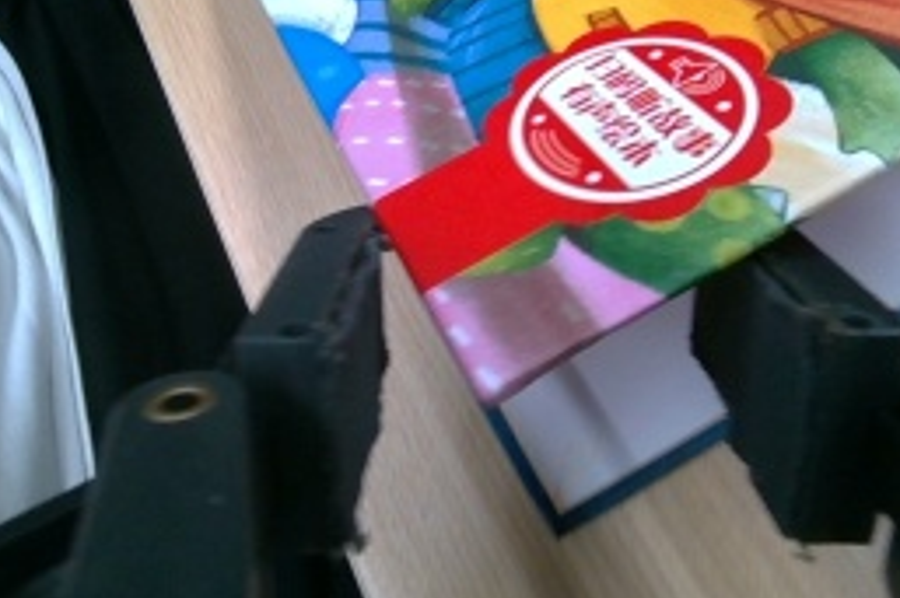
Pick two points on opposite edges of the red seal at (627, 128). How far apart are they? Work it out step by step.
True size ≈ 5.0 cm
Endpoints: (398, 243), (764, 60)
Size in the image = √((764 − 398)² + (243 − 60)²) = 409 px
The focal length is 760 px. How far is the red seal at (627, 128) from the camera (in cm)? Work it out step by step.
Depth = focal length × true size ÷ size in the image = 760 × 5.0 ÷ 409 = 9.3 cm
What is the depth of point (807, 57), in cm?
9.3
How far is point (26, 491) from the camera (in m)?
0.189
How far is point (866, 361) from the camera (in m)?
0.067
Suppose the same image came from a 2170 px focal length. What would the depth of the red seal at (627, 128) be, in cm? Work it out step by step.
Depth = focal length × true size ÷ size in the image = 2170 × 5.0 ÷ 409 = 26.5 cm
